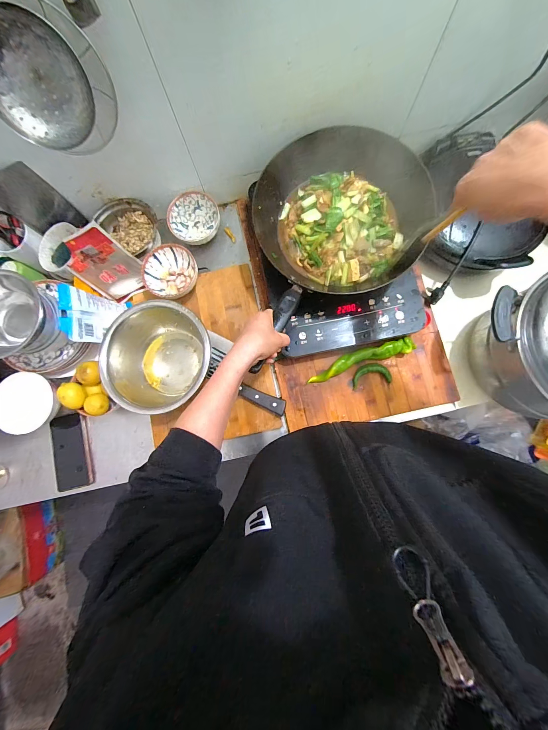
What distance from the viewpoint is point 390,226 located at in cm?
54.0

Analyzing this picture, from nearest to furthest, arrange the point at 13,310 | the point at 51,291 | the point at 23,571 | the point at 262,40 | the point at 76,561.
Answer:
the point at 262,40 → the point at 13,310 → the point at 51,291 → the point at 23,571 → the point at 76,561

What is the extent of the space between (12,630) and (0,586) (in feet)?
0.972

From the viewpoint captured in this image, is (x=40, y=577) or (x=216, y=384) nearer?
(x=216, y=384)

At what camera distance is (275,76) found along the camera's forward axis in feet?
1.535

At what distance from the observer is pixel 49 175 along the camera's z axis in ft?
1.730

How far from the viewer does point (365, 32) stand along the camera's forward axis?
43.5 cm

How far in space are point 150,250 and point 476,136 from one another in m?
0.739

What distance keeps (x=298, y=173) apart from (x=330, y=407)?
45.7 cm

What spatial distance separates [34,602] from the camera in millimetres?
1300

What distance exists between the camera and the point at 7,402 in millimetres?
568

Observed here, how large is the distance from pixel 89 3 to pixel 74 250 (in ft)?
1.109

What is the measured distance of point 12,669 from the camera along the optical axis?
1.232 meters

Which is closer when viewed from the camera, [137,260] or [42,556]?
[137,260]

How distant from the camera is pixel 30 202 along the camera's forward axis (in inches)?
23.01

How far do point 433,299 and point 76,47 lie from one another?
2.254 ft

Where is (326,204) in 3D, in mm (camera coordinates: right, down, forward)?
(102, -311, 540)

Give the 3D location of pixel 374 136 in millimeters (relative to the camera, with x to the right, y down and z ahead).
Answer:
(176, -401, 488)

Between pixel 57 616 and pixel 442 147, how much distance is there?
236.5 centimetres

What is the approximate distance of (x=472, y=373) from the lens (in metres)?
0.627

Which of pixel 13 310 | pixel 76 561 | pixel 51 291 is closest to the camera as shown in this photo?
pixel 13 310

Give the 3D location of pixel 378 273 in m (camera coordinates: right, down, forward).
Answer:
(0.199, -0.175, 0.532)

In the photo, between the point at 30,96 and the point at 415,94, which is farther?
the point at 415,94
